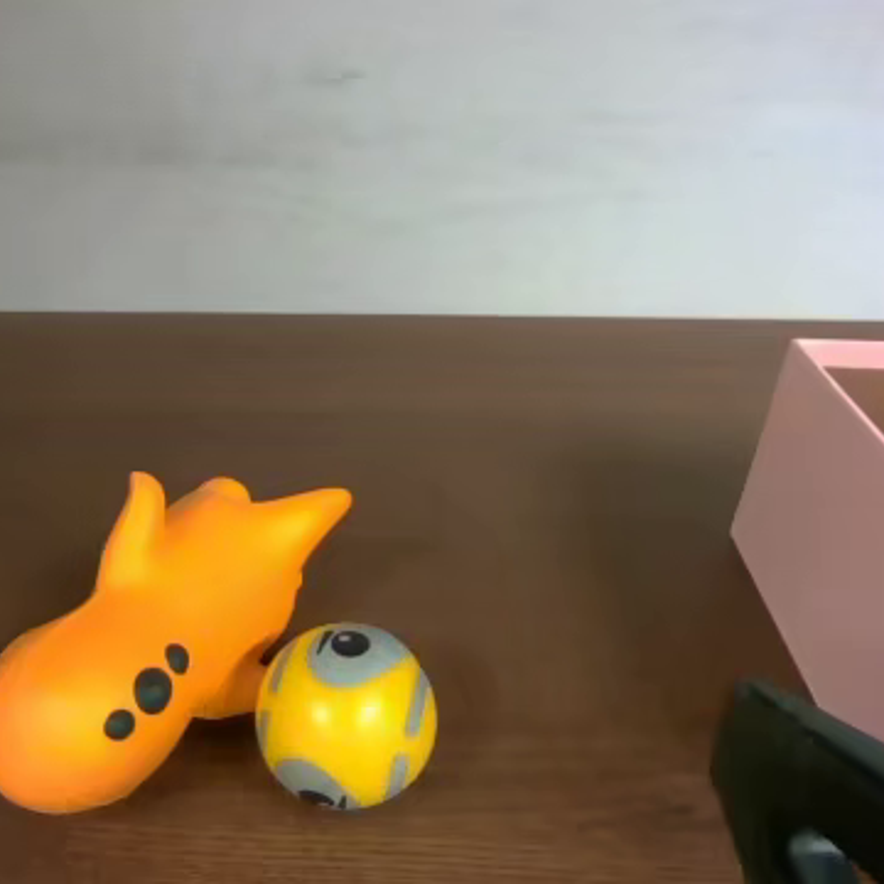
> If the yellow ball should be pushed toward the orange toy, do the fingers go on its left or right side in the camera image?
Right.
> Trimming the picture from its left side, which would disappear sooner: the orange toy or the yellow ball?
The orange toy.
